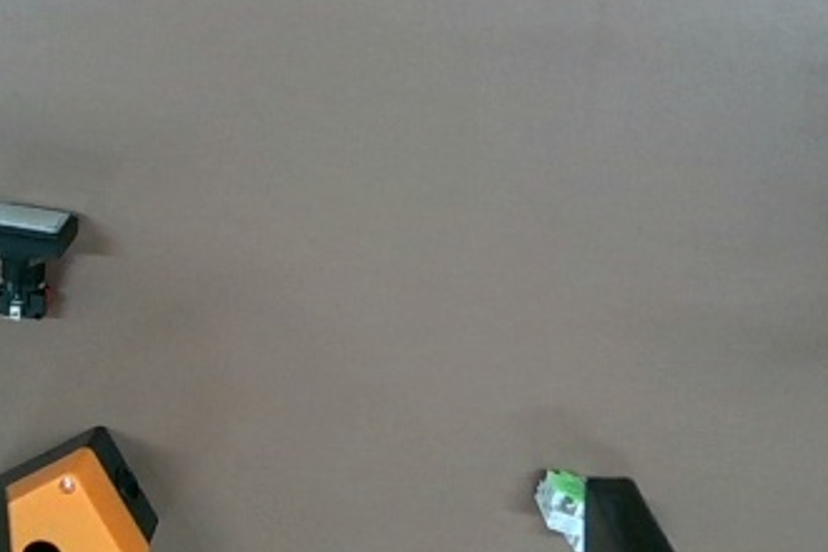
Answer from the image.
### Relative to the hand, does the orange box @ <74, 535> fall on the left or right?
To reach the orange box @ <74, 535>, the hand has to go left.

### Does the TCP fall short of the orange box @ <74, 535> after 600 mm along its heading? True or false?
false

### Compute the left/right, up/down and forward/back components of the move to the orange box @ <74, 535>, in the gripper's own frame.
The hand-frame displacement from the fingertips to the orange box @ <74, 535> is 141 mm left, 174 mm down and 323 mm forward.

